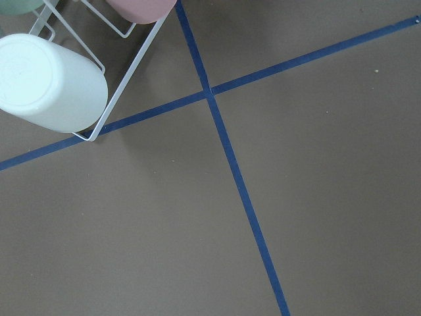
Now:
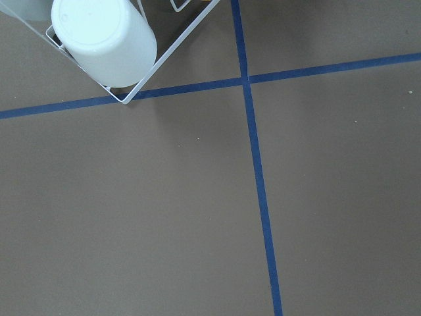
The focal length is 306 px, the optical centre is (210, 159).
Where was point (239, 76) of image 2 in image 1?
[201, 89]
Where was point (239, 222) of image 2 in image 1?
[231, 237]
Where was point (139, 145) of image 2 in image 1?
[115, 180]
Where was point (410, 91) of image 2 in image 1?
[376, 70]
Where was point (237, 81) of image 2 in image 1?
[200, 95]
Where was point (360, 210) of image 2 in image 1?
[349, 200]
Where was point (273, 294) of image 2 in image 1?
[279, 301]
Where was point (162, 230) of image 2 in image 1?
[155, 260]
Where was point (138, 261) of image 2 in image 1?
[138, 296]
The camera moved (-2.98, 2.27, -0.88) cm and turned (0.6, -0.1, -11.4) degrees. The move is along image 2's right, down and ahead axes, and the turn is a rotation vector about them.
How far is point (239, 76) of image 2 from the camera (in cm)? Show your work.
Same point in image 1: (201, 89)
Lens distortion: small
Corrected for the turn = (201, 89) rotated by (-0.6, 0.1, 11.4) degrees = (215, 92)
Parallax in x = 215 - 239 = -24 px
Pixels from centre = 215 - 210 = 5 px
Depth = (focal length · move right - pixels from centre · move ahead) / parallax = (306 · (-2.98) - 5 · (-0.88)) / (-24) = (-911.88 - (-4.4)) / (-24) = -907.48 / (-24) = 37.8 cm
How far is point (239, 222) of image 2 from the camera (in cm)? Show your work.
Same point in image 1: (231, 237)
Lens distortion: small
Corrected for the turn = (231, 237) rotated by (-0.6, 0.1, 11.4) degrees = (215, 243)
Parallax in x = 215 - 239 = -24 px
Pixels from centre = 215 - 210 = 5 px
Depth = (focal length · move right - pixels from centre · move ahead) / parallax = (306 · (-2.98) - 5 · (-0.88)) / (-24) = (-911.88 - (-4.4)) / (-24) = -907.48 / (-24) = 37.8 cm
